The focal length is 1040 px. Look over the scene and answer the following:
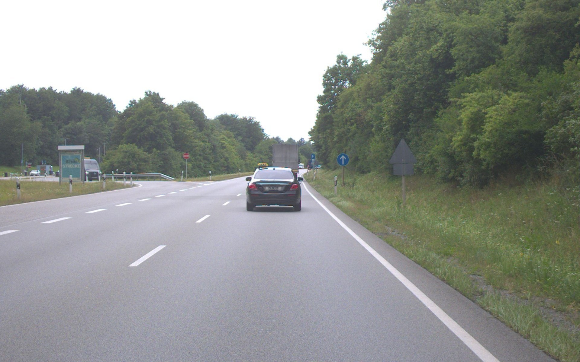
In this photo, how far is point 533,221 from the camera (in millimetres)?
23530

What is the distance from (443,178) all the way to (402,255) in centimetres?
2935

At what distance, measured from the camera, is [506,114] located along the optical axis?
99.5ft

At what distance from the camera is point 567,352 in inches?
321

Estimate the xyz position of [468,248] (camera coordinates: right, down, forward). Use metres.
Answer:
(3.34, 1.32, 19.22)

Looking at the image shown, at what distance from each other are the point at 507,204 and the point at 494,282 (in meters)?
14.8

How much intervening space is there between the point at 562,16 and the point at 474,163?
21.0 ft

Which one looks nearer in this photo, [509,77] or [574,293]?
[574,293]

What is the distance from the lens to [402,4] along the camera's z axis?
71653mm

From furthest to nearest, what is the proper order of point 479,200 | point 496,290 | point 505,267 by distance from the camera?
point 479,200 → point 505,267 → point 496,290

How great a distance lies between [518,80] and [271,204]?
8806 mm

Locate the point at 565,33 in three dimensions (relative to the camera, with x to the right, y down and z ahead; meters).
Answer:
(8.40, -4.32, 31.27)

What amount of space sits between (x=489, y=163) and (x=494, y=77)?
12.2 feet

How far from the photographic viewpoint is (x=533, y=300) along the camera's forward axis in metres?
12.4

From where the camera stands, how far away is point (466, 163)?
38.4m

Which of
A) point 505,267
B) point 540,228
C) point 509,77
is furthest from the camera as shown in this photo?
point 509,77

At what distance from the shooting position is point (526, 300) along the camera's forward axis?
40.9 ft

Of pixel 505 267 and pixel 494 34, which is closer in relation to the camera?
pixel 505 267

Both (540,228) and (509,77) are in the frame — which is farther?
(509,77)

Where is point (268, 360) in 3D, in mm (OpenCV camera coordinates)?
(-156, 1431, 8152)

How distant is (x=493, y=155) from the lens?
99.9ft

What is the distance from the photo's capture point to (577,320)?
10.8 meters

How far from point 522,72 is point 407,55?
24.5 m
